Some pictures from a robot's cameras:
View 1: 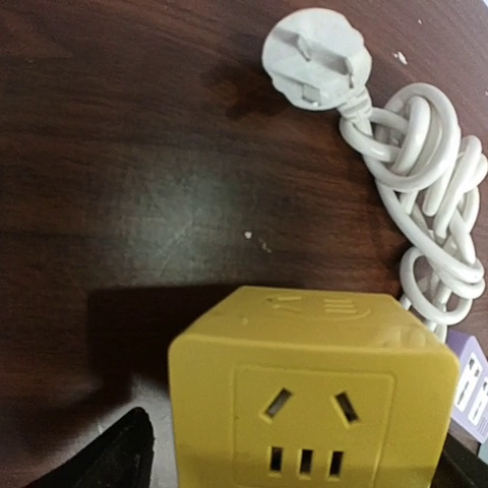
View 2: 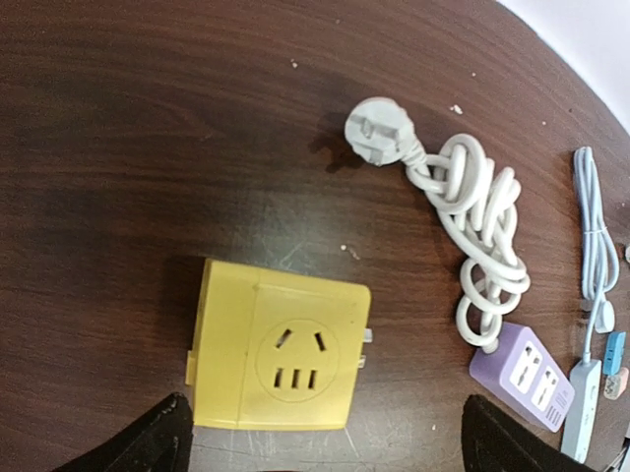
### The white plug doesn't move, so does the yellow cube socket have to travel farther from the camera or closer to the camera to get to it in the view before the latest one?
farther

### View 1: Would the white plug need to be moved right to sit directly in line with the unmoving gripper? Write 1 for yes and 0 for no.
0

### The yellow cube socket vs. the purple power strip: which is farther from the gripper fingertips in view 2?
purple power strip

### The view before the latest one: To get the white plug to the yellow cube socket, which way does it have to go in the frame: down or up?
down

